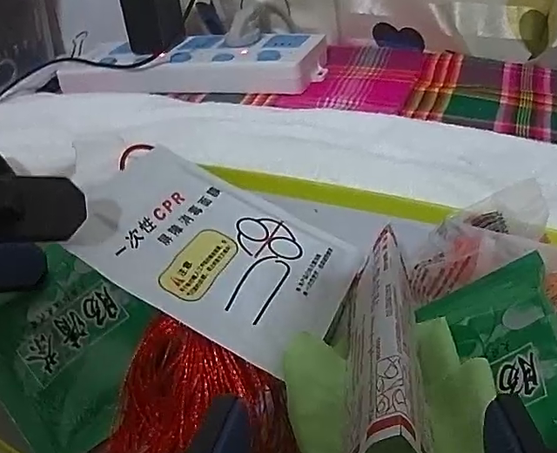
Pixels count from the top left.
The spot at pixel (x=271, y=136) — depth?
33.5 centimetres
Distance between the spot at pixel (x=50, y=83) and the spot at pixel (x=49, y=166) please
21.2 centimetres
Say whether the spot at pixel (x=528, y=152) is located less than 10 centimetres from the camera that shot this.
no
